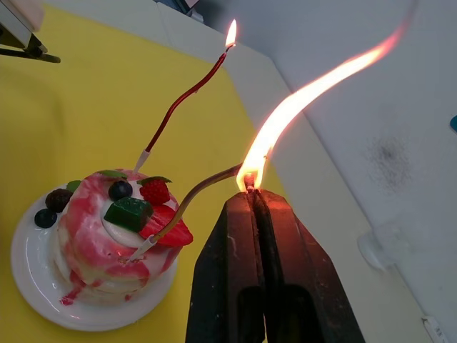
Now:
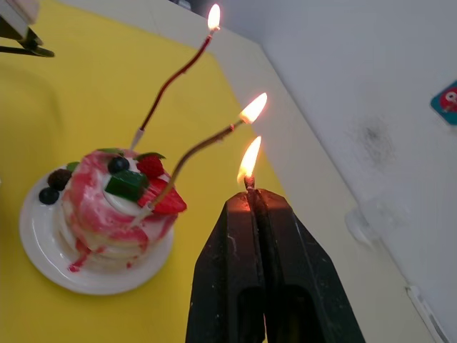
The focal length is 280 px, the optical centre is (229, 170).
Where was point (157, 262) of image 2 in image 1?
[158, 293]
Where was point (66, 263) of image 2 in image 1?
[58, 294]
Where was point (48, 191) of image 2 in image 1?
[45, 213]
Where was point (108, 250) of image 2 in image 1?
[104, 284]
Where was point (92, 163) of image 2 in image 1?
[92, 186]
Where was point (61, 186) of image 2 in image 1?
[59, 208]
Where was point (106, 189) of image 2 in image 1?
[105, 217]
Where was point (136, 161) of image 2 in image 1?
[140, 186]
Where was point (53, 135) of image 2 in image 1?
[56, 150]
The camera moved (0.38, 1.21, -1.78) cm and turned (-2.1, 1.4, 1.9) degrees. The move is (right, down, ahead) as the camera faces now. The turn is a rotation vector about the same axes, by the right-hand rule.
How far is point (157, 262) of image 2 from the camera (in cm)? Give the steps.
Match in image 1: (158, 293)
Lens distortion: small
Without the rotation = (158, 293) rotated by (2.1, -1.4, -1.9) degrees = (156, 284)
Disparity in y = 284 - 262 = 22 px
Pixels from centre = 284 - 170 = 114 px
Depth = (focal length * move down - pixels from centre * move ahead) / disparity = (280 * 1.21 - 114 * (-1.78)) / 22 = (338.8 - (-202.92)) / 22 = 541.72 / 22 = 24.6 cm
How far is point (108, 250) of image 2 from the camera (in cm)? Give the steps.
Match in image 1: (104, 284)
Lens distortion: small
Without the rotation = (104, 284) rotated by (2.1, -1.4, -1.9) degrees = (101, 278)
Disparity in y = 278 - 250 = 28 px
Pixels from centre = 278 - 170 = 108 px
Depth = (focal length * move down - pixels from centre * move ahead) / disparity = (280 * 1.21 - 108 * (-1.78)) / 28 = (338.8 - (-192.24)) / 28 = 531.04 / 28 = 19.0 cm
